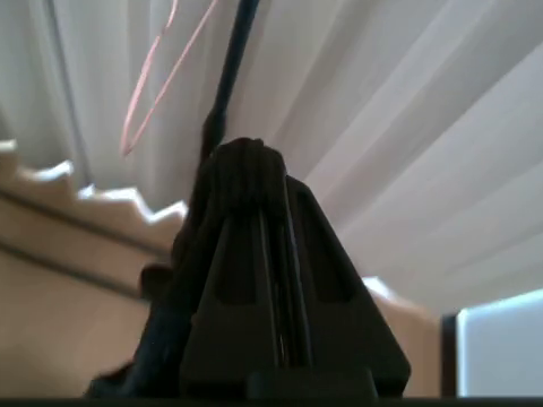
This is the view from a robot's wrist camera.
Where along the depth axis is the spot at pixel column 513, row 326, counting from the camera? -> Its depth is about 117 cm.
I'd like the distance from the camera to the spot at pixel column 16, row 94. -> Close to 92 cm.
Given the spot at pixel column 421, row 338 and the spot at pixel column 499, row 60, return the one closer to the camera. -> Should be the spot at pixel column 499, row 60.
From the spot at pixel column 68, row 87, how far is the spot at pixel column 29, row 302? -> Best guess: 66 cm.
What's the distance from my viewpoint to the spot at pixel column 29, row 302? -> 105 cm, roughly.
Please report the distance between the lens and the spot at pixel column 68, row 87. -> Roughly 82 cm from the viewpoint.
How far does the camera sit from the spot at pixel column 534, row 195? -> I'd estimate 79 cm.
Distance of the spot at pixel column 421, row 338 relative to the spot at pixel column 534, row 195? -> Straight line: 82 cm.
